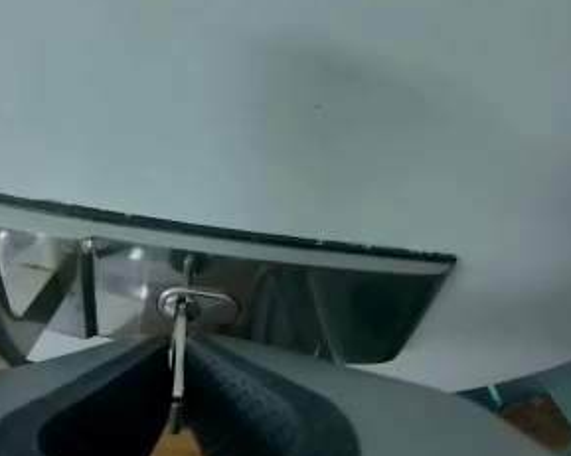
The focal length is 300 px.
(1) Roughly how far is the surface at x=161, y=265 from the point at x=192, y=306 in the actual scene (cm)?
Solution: 2.5 centimeters.
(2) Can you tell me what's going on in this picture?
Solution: A close-up from a gripper camera shows two dark-padded fingers at a small metal piece in front of a shiny, reflective panel on a pale surface.
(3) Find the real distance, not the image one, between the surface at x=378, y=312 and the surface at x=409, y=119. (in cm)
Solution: 9.4 centimeters.
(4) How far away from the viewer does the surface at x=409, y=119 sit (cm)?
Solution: 12.3 centimeters.
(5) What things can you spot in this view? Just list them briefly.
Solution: gripper fingers, shiny metal panel, oval metal fitting, pale smooth surface
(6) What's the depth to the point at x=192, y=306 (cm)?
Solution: 13.5 centimeters.
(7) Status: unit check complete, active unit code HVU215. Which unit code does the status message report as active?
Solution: The active unit code is HVU215.
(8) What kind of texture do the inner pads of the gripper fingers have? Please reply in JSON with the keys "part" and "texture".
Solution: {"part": "inner finger pads", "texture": "bumpy"}
